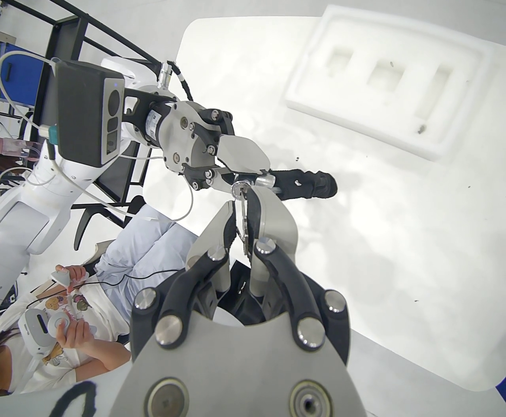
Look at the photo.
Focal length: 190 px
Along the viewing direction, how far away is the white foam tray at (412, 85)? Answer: ~11.8 inches
